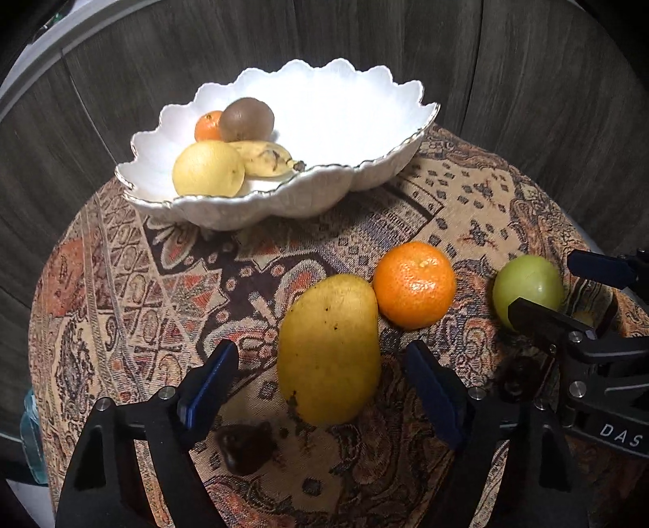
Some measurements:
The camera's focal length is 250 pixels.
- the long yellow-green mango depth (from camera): 0.099 m
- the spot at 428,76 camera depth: 0.260 m
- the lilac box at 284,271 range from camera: not found
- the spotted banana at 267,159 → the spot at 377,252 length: 0.109 m
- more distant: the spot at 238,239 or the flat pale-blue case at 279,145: no flat pale-blue case in this image
